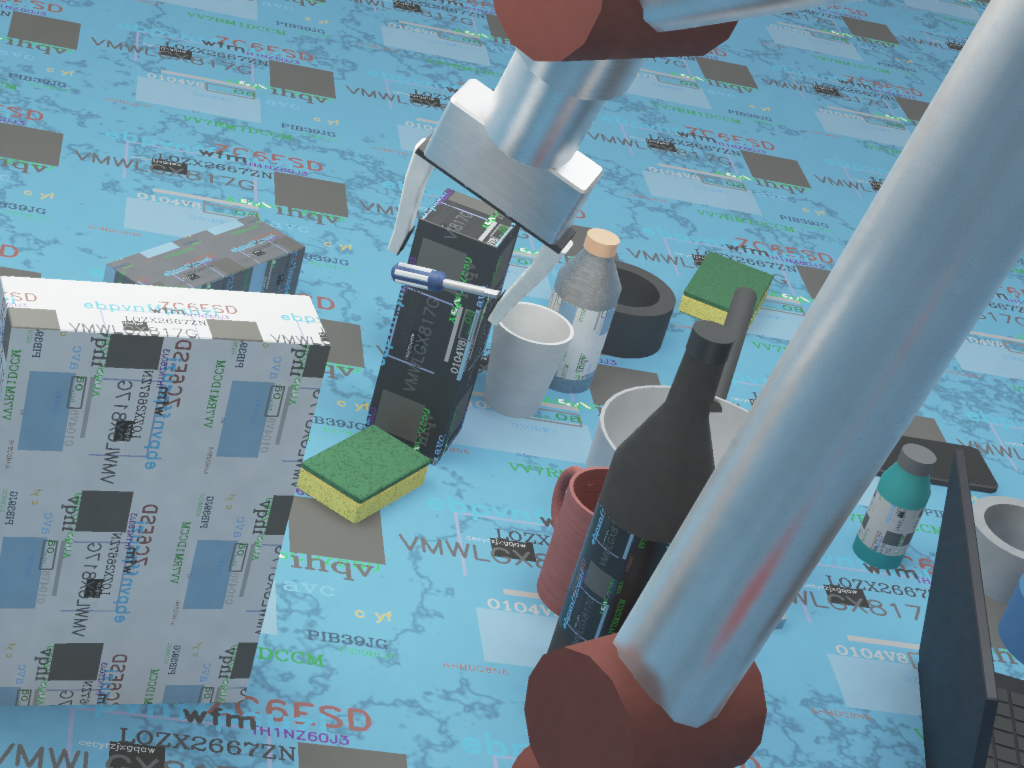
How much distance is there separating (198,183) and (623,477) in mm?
785

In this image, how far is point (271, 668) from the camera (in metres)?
1.438

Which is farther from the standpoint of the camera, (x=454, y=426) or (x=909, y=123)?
(x=909, y=123)

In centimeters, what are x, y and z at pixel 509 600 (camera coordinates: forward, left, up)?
(157.9, 0.2, -16.7)

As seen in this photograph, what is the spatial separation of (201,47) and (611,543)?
1110mm

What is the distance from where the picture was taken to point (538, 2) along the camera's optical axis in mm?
1188

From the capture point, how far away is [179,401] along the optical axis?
4.083 feet

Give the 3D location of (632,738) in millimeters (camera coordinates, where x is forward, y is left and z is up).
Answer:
(1244, -73, -216)

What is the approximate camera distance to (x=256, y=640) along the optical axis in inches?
53.98

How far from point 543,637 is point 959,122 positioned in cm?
65.8

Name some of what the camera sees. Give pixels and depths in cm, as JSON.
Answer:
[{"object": "screwdriver", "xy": [434, 280], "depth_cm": 142.6}, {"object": "box", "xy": [442, 325], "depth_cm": 165.3}]

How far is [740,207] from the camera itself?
2338 millimetres

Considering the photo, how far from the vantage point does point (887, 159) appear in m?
2.585

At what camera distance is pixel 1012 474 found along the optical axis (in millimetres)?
1960

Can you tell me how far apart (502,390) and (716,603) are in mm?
621

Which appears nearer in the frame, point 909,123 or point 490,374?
point 490,374

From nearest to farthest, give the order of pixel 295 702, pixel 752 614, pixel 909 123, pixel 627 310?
1. pixel 752 614
2. pixel 295 702
3. pixel 627 310
4. pixel 909 123

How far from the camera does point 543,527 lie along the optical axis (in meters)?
1.677
